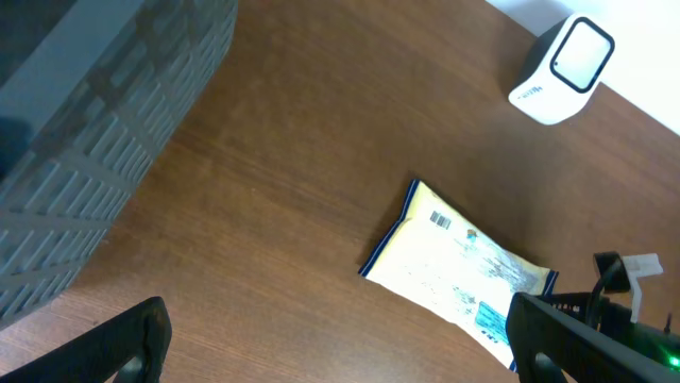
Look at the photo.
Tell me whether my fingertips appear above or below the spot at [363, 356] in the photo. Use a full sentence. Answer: The fingertips appear above the spot at [363, 356] in the photo.
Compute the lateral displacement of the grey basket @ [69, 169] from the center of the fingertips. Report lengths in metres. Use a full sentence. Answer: Lining my fingers up with the grey basket @ [69, 169] takes a sideways move of 0.139 metres left.
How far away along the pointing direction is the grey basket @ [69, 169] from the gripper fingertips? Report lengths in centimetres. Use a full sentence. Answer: The forward offset of the grey basket @ [69, 169] from the gripper's fingertips along the gripper's pointing direction is 9.2 centimetres.
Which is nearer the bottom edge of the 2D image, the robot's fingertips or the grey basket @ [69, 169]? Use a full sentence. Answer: The robot's fingertips are nearer the bottom of the 2D image than the grey basket @ [69, 169].
